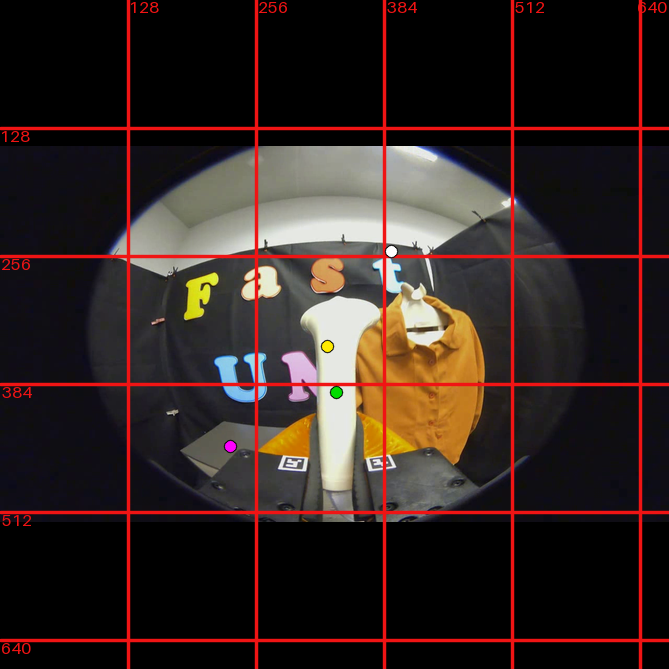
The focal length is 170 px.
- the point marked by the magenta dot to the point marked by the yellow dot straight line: 558 mm
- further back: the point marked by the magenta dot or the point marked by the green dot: the point marked by the magenta dot
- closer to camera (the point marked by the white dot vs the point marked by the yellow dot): the point marked by the yellow dot
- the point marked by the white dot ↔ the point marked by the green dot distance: 1334 mm
